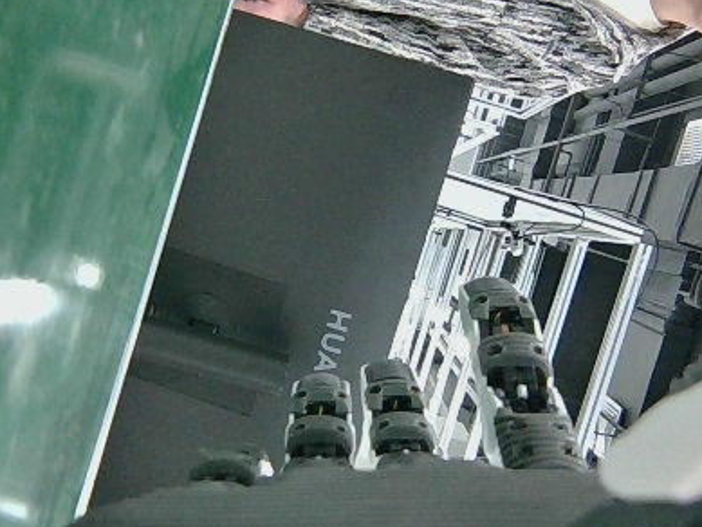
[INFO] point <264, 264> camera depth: 688 mm
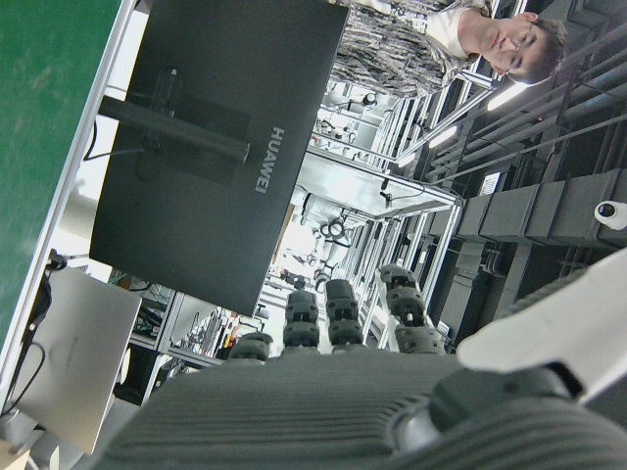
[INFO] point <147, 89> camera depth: 735 mm
